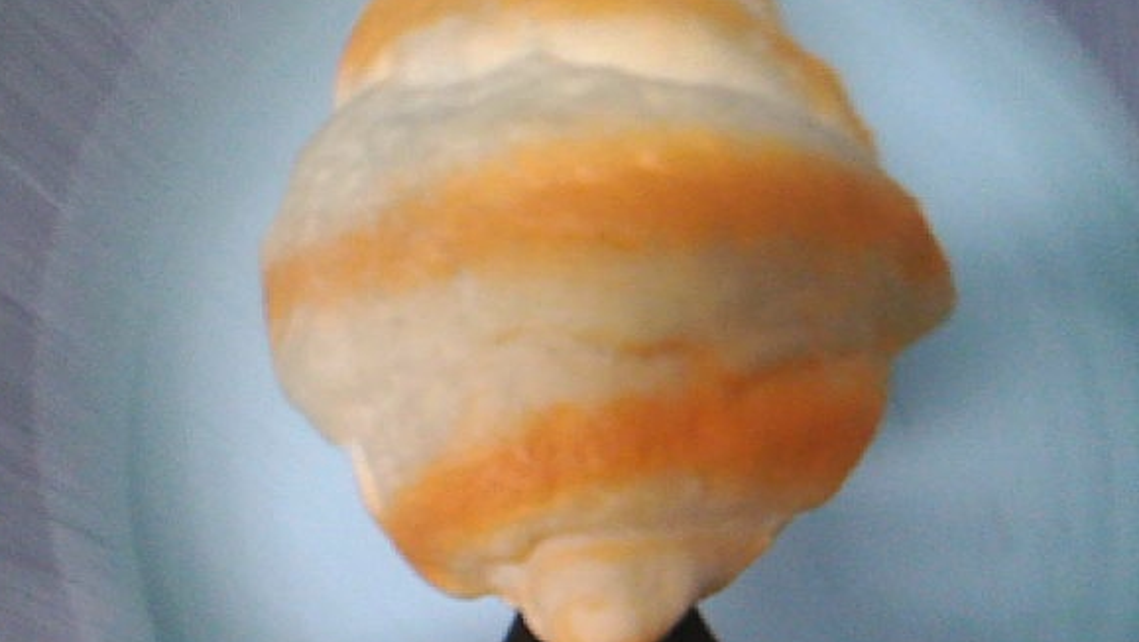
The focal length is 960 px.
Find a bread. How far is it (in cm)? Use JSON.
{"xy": [600, 274], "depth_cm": 9.9}
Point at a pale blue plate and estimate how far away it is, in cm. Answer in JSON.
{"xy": [986, 631], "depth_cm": 19.5}
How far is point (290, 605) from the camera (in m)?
0.195
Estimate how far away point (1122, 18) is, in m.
0.250
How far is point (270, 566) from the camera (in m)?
0.197
